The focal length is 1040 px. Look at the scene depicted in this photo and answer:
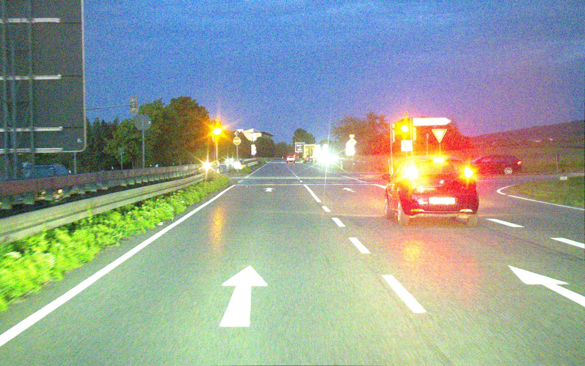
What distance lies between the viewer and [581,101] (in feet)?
185

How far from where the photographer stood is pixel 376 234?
64.4 ft

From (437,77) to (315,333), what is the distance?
58.4m

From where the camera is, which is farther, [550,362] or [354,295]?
[354,295]

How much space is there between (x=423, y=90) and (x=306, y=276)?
54.4 meters

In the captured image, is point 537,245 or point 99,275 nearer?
point 99,275

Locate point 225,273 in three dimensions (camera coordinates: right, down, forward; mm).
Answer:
(-815, 1181, 13195)

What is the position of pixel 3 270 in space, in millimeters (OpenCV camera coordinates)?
(-2871, 906, 10450)

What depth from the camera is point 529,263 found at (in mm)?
14452

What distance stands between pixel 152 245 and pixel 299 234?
139 inches

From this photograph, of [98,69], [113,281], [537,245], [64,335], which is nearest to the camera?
[64,335]

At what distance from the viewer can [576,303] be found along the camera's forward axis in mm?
10601

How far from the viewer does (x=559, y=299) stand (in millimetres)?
11068

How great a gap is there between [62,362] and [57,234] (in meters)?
7.09

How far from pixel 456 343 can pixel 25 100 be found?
13.6 metres

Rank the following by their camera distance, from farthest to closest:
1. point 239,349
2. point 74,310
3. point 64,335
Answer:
point 74,310 → point 64,335 → point 239,349

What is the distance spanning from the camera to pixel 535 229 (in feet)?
69.3

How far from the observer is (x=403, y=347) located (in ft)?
27.0

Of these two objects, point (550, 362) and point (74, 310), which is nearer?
point (550, 362)

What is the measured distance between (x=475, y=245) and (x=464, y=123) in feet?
164

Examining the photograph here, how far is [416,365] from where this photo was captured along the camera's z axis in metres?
7.58

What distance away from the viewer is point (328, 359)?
7.70 m

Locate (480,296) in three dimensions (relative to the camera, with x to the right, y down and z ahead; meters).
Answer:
(2.05, 1.25, 11.22)
